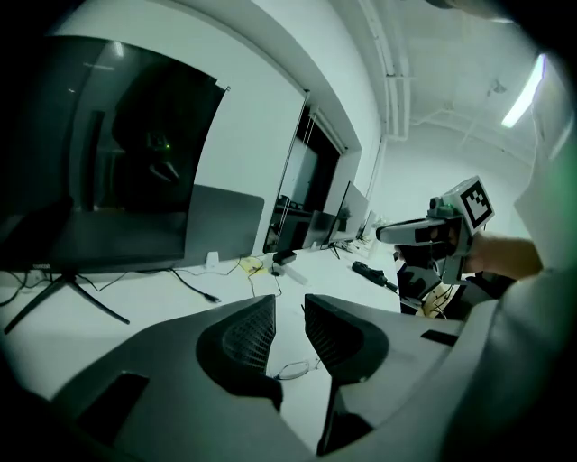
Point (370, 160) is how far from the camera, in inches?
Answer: 71 inches
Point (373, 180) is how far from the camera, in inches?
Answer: 85 inches
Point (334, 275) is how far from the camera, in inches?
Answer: 24 inches
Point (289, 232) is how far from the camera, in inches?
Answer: 50 inches
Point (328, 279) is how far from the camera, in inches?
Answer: 22 inches
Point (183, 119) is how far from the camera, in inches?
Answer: 6 inches
